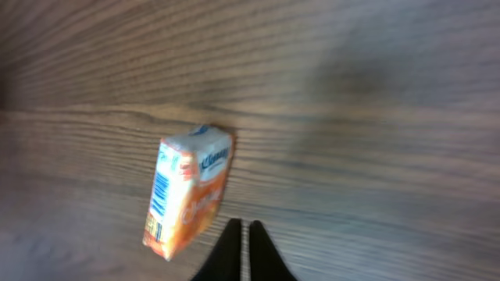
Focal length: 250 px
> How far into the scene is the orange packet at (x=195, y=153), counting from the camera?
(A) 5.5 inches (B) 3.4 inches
A
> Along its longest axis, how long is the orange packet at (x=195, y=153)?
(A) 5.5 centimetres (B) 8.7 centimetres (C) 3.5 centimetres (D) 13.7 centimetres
B
